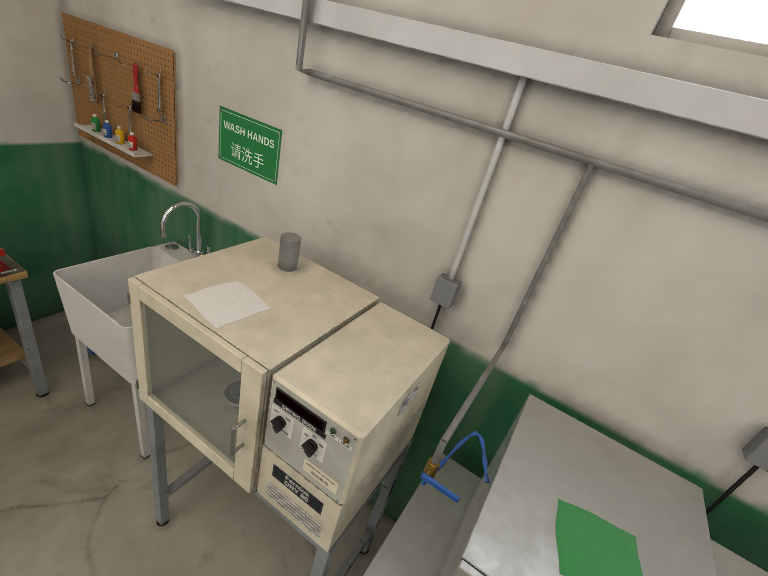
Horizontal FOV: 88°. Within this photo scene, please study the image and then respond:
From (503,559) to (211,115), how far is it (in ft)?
6.35

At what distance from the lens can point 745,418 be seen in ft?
3.66

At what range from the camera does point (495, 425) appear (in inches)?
61.15

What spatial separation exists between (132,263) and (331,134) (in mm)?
1343

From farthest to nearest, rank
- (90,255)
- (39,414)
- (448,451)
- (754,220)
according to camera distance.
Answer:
1. (90,255)
2. (39,414)
3. (448,451)
4. (754,220)

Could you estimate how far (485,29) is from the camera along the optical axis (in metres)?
1.13

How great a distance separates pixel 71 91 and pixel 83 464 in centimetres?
203.3

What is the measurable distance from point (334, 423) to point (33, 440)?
2005 mm

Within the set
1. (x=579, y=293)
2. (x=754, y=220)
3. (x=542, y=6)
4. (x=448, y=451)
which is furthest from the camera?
(x=448, y=451)

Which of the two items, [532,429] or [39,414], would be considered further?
[39,414]

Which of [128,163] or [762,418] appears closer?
[762,418]

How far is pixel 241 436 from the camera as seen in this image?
3.683ft

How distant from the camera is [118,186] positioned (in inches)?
93.89

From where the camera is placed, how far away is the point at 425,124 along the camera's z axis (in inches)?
51.58

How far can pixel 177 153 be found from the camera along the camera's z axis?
200.0cm

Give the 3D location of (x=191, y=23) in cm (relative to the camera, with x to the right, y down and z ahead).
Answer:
(-80.8, -111.0, 168.3)

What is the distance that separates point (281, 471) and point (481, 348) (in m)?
0.79

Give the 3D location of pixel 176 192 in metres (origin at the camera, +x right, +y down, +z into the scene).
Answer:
(-1.093, -0.503, 2.113)

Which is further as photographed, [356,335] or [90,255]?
[90,255]

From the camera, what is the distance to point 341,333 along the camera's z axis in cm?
118.9

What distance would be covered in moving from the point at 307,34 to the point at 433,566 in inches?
70.29

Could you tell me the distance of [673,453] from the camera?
124.5 centimetres

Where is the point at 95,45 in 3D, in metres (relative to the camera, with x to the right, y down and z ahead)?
(-1.457, -1.225, 2.027)
